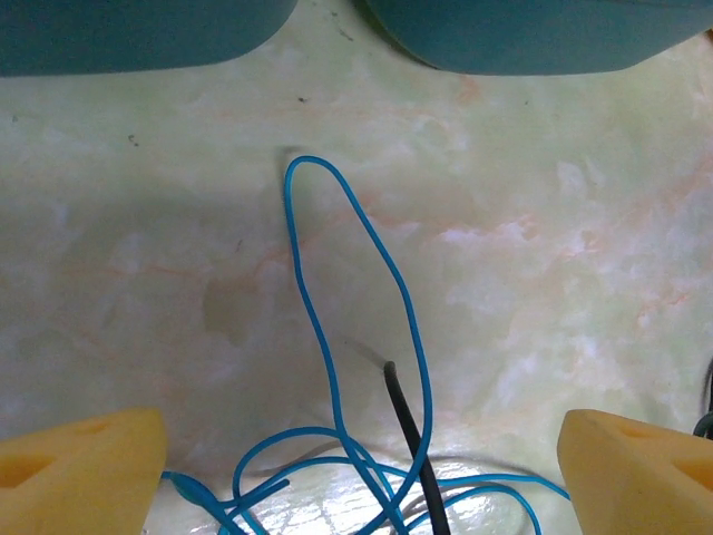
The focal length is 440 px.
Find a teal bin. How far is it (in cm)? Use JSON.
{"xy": [461, 36], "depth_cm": 12.9}
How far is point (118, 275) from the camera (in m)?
0.121
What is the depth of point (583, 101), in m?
0.182
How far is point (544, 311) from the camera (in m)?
0.165
